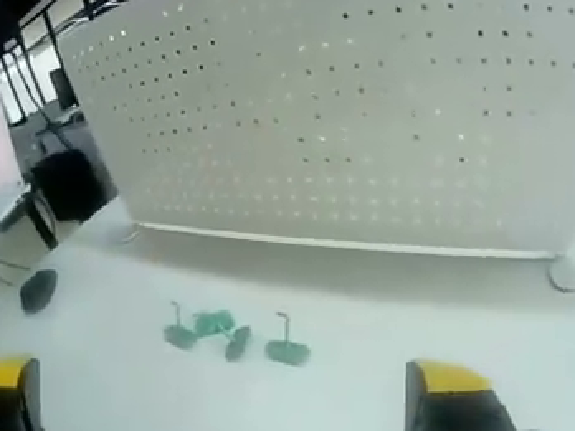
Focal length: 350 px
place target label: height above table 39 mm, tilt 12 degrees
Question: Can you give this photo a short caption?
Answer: Small green pieces before a white perforated board

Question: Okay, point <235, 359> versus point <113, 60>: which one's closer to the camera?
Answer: point <235, 359>

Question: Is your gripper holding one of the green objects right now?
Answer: No, it's empty.

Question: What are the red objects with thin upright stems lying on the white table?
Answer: They're green rather than red, and look like small flat pieces with hooked stems, though I can't say exactly what they are.

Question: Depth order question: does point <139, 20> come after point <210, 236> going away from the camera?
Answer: no

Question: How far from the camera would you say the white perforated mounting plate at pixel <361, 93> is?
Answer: ~336 mm

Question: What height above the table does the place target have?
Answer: The place target's height above the table is 39 mm.

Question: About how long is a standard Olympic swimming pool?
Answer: A standard Olympic swimming pool is 50 metres long.

